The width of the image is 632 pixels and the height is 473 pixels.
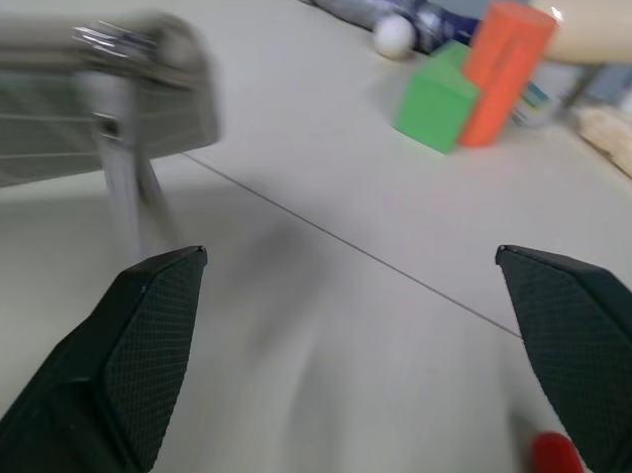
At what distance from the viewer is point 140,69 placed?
103mm

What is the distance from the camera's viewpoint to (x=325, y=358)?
0.176 metres

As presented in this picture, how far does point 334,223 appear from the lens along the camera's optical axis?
9.59 inches

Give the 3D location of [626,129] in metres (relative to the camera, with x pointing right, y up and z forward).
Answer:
(0.278, 0.096, 0.356)

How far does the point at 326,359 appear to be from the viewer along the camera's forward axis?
176mm

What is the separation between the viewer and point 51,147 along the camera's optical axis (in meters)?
0.130

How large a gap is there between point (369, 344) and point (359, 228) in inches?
3.17

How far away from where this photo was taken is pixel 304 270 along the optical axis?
21.3cm

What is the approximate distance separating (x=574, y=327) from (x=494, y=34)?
0.919 ft

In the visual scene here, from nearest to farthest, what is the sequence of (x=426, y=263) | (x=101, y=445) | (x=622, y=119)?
(x=101, y=445)
(x=426, y=263)
(x=622, y=119)

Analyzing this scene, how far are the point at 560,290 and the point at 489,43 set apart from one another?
27.3 centimetres

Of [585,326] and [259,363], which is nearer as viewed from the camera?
[585,326]

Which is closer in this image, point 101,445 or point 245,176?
point 101,445

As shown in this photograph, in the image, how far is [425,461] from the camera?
0.153 m

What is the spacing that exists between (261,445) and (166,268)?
9.7cm

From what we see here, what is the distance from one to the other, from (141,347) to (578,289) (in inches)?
3.07

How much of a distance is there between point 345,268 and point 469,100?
17.3 cm

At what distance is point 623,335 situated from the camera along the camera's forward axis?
6.2 centimetres

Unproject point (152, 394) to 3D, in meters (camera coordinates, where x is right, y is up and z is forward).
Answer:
(-0.028, -0.028, 0.069)

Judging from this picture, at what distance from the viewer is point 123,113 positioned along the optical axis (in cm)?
10.1

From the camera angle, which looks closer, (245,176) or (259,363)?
(259,363)

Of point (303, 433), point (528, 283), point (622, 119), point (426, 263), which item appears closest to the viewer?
point (528, 283)

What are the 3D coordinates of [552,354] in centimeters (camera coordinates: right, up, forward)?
(4.7, -2.4, 7.9)
